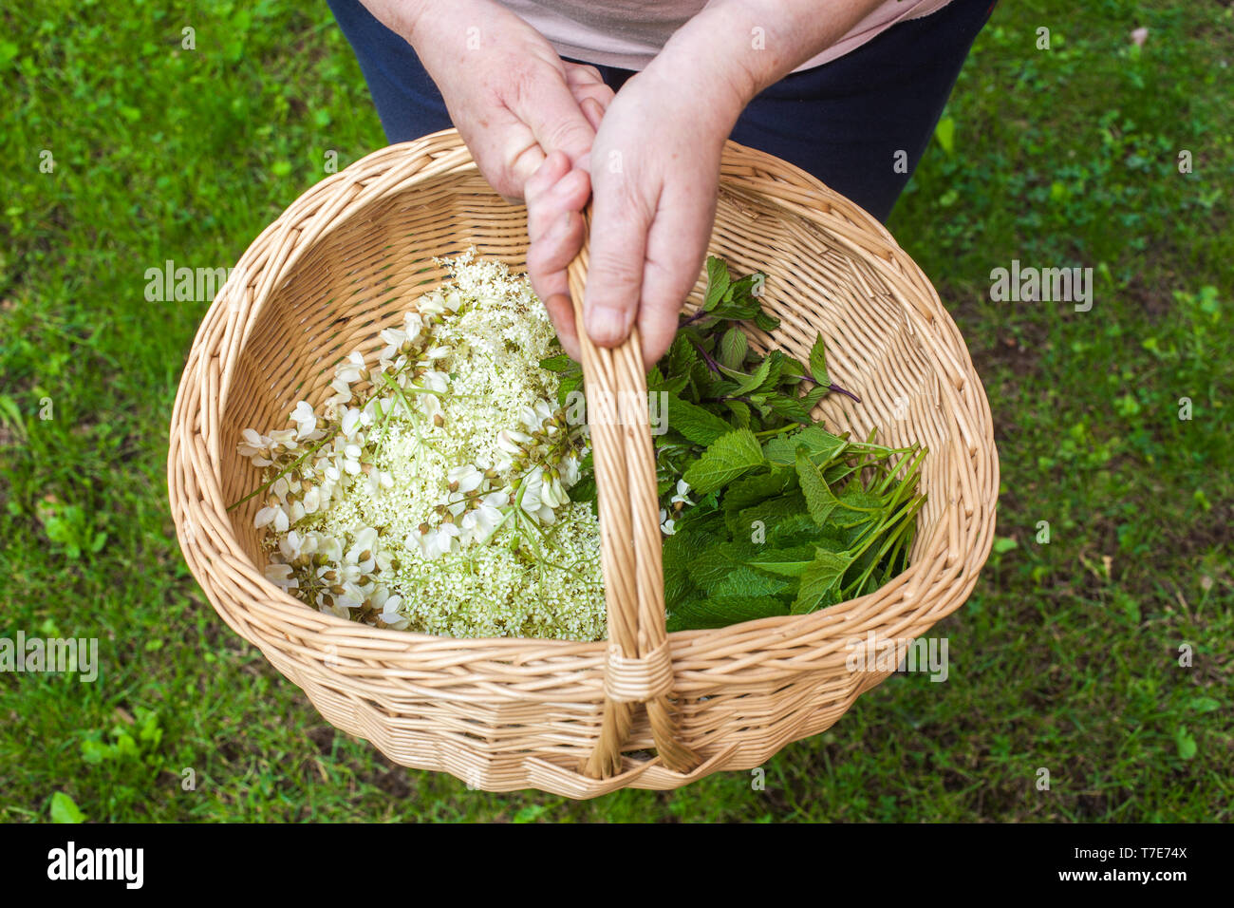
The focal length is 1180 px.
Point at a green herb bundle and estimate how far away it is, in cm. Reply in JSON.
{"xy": [764, 476], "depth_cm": 67.0}
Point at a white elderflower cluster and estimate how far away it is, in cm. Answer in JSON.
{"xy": [439, 479], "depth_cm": 70.6}
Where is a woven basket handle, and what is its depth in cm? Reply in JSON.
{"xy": [626, 546], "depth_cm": 52.0}
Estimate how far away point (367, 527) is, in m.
0.706
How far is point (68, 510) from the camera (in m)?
0.958
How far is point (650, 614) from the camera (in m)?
0.521
